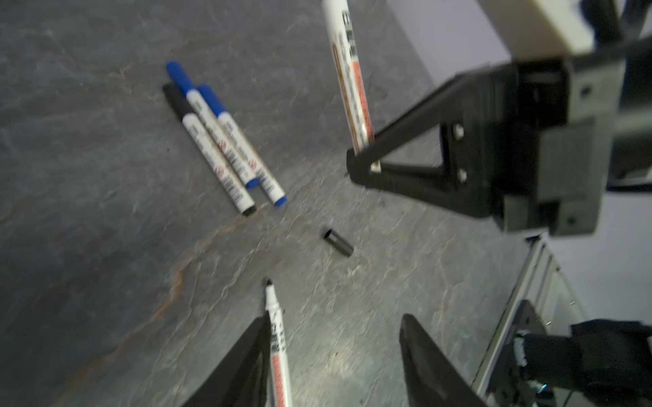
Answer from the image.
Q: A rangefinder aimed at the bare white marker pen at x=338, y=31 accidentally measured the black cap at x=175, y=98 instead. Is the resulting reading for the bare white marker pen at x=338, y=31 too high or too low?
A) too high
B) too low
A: A) too high
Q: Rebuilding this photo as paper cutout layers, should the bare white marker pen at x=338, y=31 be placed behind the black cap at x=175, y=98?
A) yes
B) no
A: B) no
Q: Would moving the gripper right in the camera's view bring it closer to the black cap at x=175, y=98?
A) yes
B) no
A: B) no
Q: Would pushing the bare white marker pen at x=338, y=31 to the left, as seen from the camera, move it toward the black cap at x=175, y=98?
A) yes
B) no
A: A) yes
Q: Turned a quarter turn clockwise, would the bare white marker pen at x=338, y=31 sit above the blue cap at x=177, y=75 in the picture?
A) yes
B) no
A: B) no
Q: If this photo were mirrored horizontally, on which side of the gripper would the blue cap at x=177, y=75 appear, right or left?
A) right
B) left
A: A) right
